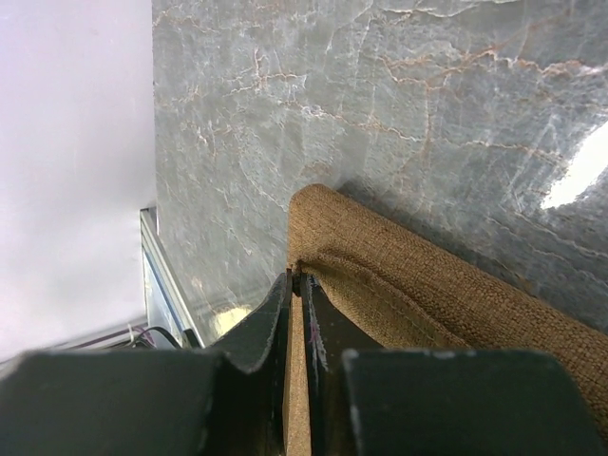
**what is distance of the spot at (176,236) to the camera**
430 mm.

**Could you estimate how far the spot at (151,116) is from the camera?**
469 mm.

**Which is farther from the spot the photo was taken from, the spot at (180,184) or the spot at (501,52)?**
The spot at (180,184).

**Where along the depth axis is the spot at (359,338), counting from the camera?**
83 mm.

**What's the depth of the spot at (367,261) in this frame?**
138 mm.

**please estimate depth for the spot at (120,122)**
452 mm.

**What's the spatial distance between the spot at (501,52) and the spot at (180,184)?**
324 mm.

**Judging from the image, how far is the spot at (359,338) from the spot at (120,122)?**
466 mm.

